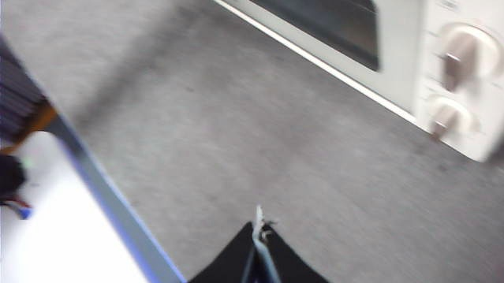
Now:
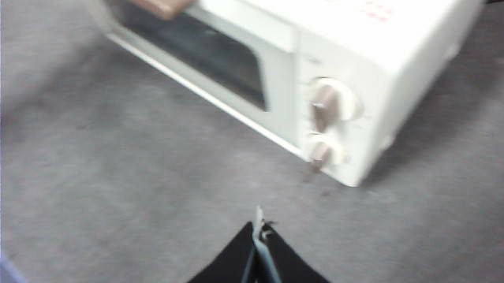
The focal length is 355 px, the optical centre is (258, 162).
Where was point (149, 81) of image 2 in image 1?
[253, 43]
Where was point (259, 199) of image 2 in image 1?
[363, 167]
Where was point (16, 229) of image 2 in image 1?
[136, 181]
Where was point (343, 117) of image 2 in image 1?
[480, 74]
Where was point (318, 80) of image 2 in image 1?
[451, 28]
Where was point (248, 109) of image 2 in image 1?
[357, 70]
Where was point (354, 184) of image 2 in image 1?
[481, 159]
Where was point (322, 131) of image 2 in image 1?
[452, 90]
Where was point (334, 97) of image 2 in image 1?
[473, 47]
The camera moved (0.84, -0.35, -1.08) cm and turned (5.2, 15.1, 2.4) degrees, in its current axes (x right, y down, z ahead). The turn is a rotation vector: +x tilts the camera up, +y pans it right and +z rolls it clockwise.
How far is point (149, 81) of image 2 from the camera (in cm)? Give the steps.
Same point in image 1: (253, 43)
Lens distortion: small
Corrected for the turn = (253, 43) rotated by (-5.2, -15.1, -2.4) degrees = (154, 76)
Disparity in x = 154 - 149 = 5 px, too small to triangulate
Depth ~ 45.1 cm
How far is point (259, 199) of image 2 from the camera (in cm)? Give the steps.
Same point in image 1: (363, 167)
Lens distortion: small
Corrected for the turn = (363, 167) rotated by (-5.2, -15.1, -2.4) degrees = (268, 196)
Disparity in x = 268 - 259 = 9 px, too small to triangulate
Depth ~ 37.2 cm
